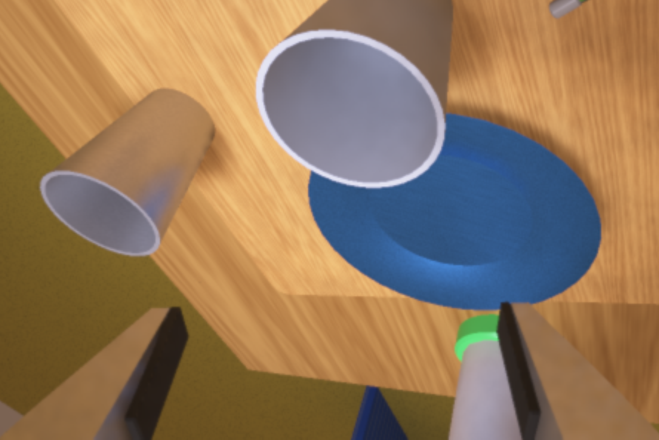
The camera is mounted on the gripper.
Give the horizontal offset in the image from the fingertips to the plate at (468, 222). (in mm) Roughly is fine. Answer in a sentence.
The TCP must translate sideways to align with the plate, by 77 millimetres to the right.
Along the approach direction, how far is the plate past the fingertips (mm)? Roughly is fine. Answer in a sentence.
To be level with the plate, the gripper must still advance 223 millimetres.
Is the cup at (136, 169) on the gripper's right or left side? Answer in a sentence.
With the gripper as reference, the cup at (136, 169) sits to the left.
